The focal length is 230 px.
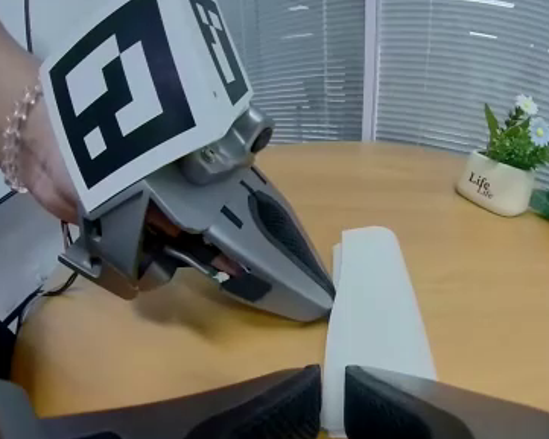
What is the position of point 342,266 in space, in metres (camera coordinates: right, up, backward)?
(0.053, -0.037, -0.171)

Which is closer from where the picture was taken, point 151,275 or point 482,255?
point 151,275

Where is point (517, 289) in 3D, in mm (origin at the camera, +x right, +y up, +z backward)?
(238, -63, -141)

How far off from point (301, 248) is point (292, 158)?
1.475ft

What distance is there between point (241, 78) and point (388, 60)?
750 mm

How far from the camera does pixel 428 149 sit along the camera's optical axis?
59.8 cm

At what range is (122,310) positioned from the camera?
209 mm

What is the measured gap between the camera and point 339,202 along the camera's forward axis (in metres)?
0.338

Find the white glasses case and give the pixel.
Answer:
(376, 301)

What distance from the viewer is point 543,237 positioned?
19.2 centimetres

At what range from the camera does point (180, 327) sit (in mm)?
183

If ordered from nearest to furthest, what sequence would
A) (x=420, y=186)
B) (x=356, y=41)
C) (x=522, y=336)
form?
(x=522, y=336)
(x=420, y=186)
(x=356, y=41)

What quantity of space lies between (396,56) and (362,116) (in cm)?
22.1

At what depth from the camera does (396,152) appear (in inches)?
22.64

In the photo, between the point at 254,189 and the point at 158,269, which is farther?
the point at 254,189

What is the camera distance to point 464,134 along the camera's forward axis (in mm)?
536

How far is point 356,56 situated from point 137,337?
2.917 ft

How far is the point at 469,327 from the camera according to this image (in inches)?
5.04
